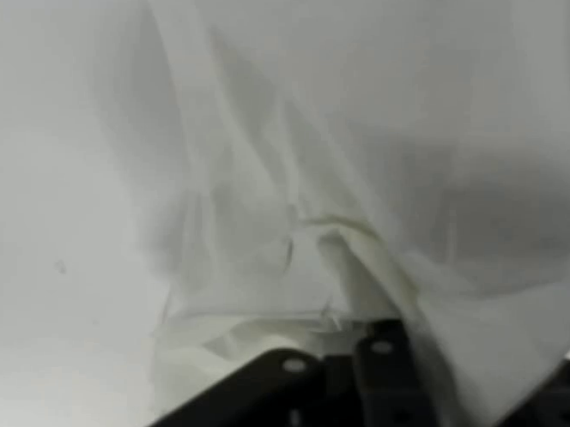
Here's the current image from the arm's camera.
the paper towel at [382, 183] depth value (cm)	15.7
depth at the point at [426, 156] (cm)	15.4
deeper of the point at [494, 305] and the point at [81, 253]	point at [81, 253]
